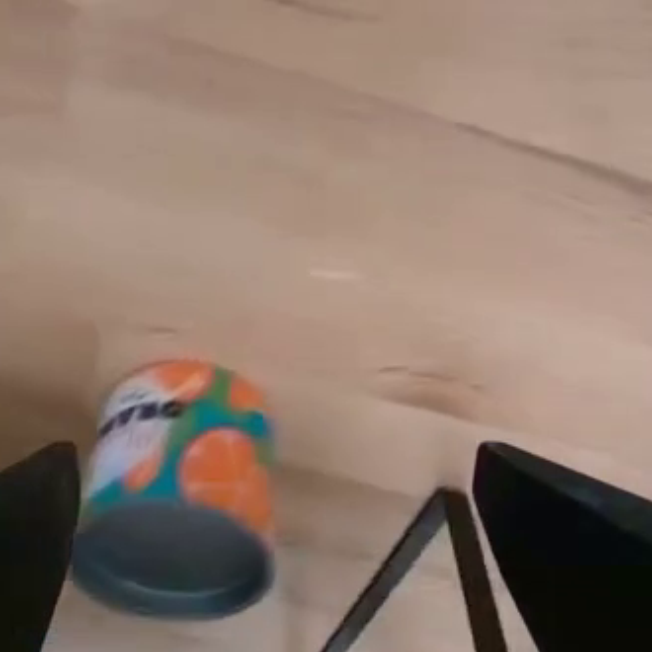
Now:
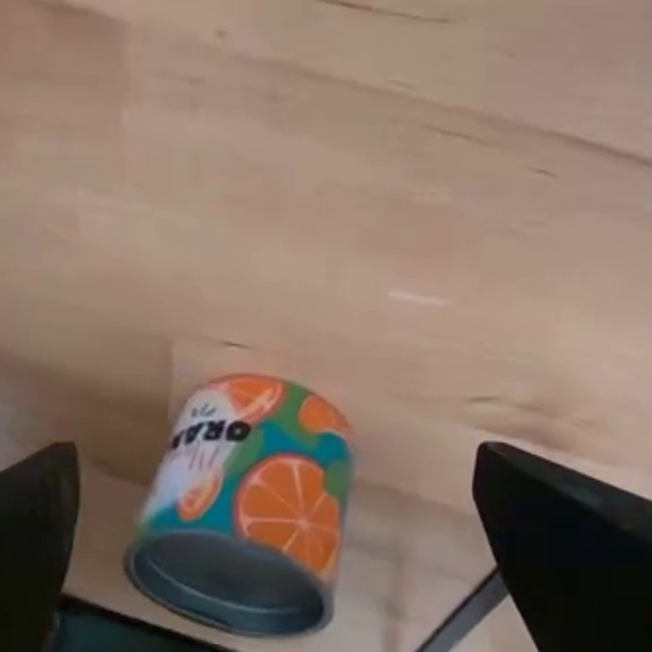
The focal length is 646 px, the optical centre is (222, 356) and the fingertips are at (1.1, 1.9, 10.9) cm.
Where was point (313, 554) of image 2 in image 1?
[254, 515]
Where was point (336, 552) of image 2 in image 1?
[271, 517]
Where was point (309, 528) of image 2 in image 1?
[246, 493]
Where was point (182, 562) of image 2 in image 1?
[124, 543]
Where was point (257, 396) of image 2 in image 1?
[188, 377]
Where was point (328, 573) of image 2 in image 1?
[269, 536]
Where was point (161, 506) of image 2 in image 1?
[103, 485]
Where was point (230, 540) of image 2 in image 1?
[177, 506]
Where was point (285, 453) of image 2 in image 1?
[220, 426]
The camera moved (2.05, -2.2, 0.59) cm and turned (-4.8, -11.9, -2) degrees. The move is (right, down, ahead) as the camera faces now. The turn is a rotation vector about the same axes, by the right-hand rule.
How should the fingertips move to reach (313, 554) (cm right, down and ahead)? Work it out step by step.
In image 1: (254, 515)
Lens distortion: small
Corrected for the turn = (254, 515) rotated by (4.8, 11.9, 2) degrees = (385, 466)
Shift in y = 466 - 554 = -88 px
Pixels from centre = 466 - 356 = 110 px
Depth = (focal length * move down - pixels from centre * move ahead) / shift = (646 * (-2.2) - 110 * 0.59) / (-88) = (-1421.2 - 64.9) / (-88) = -1486.1 / (-88) = 16.9 cm
Right of the camera = (x - centre x) * depth / focal length = (313 - 222) * 16.9 / 646 = 2.4 cm
Down from the camera = (y - centre y) * depth / focal length = (554 - 356) * 16.9 / 646 = 5.2 cm
Offset = (right, down, depth) - fingertips = (2.4, 5.2, 16.9) - (1.1, 1.9, 10.9) = (1.3, 3.3, 6.0) cm
Between the fingers? no
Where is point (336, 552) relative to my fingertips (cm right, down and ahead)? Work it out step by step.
In image 1: (271, 517)
Lens distortion: small
Corrected for the turn = (271, 517) rotated by (4.8, 11.9, 2) degrees = (403, 469)
Shift in y = 469 - 552 = -83 px
Pixels from centre = 469 - 356 = 113 px
Depth = (focal length * move down - pixels from centre * move ahead) / shift = (646 * (-2.2) - 113 * 0.59) / (-83) = (-1421.2 - 66.67) / (-83) = -1487.87 / (-83) = 17.9 cm
Right of the camera = (x - centre x) * depth / focal length = (336 - 222) * 17.9 / 646 = 3.2 cm
Down from the camera = (y - centre y) * depth / focal length = (552 - 356) * 17.9 / 646 = 5.4 cm
Offset = (right, down, depth) - fingertips = (3.2, 5.4, 17.9) - (1.1, 1.9, 10.9) = (2.1, 3.5, 7.0) cm
Between the fingers? no
